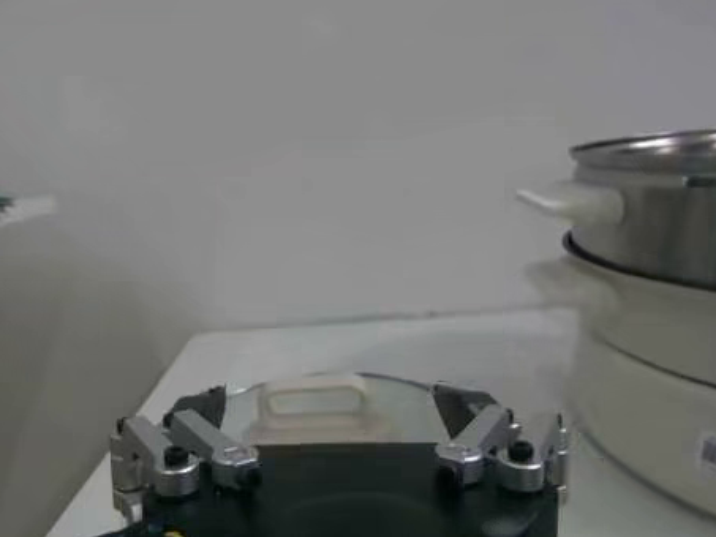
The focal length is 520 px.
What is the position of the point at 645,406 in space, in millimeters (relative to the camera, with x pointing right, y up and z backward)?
(182, -88, -348)

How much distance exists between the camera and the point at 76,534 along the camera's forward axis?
0.333 m

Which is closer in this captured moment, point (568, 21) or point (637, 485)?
point (637, 485)

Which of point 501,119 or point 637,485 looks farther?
point 501,119

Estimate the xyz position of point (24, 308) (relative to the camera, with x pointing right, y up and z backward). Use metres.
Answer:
(-0.476, -0.057, -0.692)

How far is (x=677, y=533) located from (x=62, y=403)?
2.460 feet

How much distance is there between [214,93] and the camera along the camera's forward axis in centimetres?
63.2

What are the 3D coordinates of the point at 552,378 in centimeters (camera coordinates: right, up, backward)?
(18.7, -10.7, -52.2)

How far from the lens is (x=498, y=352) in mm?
586

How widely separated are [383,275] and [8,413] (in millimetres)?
599

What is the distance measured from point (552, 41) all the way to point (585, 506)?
51.1cm

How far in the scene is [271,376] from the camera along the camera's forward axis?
556 millimetres

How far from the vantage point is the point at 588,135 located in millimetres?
661

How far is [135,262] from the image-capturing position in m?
0.682

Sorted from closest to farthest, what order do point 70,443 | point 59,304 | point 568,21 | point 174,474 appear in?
point 174,474, point 568,21, point 59,304, point 70,443

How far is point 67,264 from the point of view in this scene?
679mm

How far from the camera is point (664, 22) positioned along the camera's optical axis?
2.068 ft

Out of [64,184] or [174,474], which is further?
[64,184]

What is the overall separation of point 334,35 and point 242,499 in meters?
0.585

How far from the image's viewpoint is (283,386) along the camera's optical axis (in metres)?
0.389

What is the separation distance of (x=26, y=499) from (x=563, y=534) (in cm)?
81.3

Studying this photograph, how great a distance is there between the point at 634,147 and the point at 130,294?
61.3cm

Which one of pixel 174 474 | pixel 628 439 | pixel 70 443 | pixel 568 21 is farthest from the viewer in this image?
pixel 70 443
